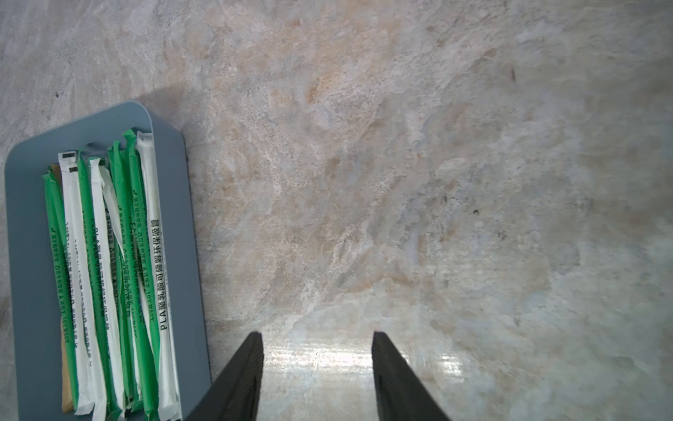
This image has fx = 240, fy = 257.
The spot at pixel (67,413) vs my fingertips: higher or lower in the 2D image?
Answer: Lower.
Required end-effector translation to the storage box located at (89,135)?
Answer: Left by 0.229 m, up by 0.047 m, forward by 0.172 m.
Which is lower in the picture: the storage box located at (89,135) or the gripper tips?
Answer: The gripper tips.
